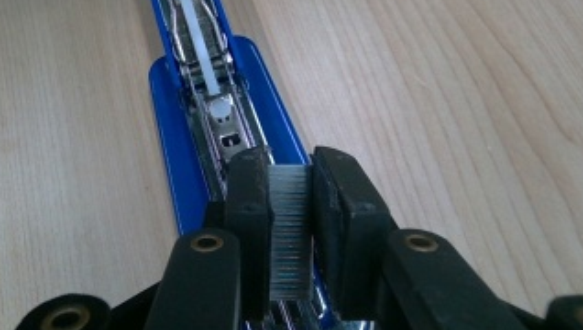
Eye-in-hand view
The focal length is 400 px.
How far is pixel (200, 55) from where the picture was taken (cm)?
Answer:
The distance between the lens and pixel (200, 55) is 14.3 cm.
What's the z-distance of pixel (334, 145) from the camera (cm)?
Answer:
The estimated depth of pixel (334, 145) from the camera is 16.8 cm.
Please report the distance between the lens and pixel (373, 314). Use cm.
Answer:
In this image, the depth of pixel (373, 314) is roughly 8.1 cm.
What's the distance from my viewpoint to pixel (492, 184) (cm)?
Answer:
The z-distance from the camera to pixel (492, 184) is 16.7 cm.
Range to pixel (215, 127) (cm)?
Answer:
In camera coordinates, pixel (215, 127) has a depth of 13.7 cm.
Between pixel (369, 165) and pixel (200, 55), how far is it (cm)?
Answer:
The 3D distance between pixel (200, 55) and pixel (369, 165) comes to 8.0 cm.
